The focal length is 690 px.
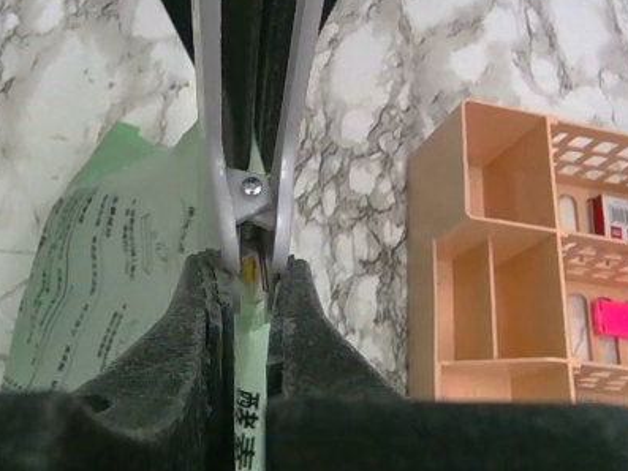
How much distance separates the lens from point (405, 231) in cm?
50.5

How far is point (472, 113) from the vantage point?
0.460 metres

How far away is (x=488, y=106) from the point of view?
1.479ft

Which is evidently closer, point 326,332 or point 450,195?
point 326,332

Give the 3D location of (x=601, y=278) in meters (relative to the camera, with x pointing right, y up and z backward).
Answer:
(0.214, -0.031, -0.522)

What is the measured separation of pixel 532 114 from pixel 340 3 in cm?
19.2

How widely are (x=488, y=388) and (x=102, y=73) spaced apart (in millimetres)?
339

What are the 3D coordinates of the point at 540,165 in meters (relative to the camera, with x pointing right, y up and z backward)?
(0.150, 0.047, -0.460)

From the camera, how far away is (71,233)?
1.025ft

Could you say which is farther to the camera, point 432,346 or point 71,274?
point 432,346

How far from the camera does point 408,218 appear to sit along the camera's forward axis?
50.6 centimetres

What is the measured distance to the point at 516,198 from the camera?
0.485 m

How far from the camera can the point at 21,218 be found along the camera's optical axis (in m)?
0.430

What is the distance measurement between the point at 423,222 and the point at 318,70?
0.148 metres

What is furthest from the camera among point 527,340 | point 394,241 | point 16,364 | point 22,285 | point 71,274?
point 394,241

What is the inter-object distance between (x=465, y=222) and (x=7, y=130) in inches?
11.96

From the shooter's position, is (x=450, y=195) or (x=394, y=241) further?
(x=394, y=241)

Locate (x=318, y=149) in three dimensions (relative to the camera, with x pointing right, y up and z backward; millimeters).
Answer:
(3, 64, -506)

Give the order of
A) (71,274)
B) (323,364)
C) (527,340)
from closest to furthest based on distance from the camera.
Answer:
(323,364), (71,274), (527,340)

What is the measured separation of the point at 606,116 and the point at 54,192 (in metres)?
0.456

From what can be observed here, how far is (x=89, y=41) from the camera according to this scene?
481mm

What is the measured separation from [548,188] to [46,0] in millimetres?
375

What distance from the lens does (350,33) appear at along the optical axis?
54.8cm
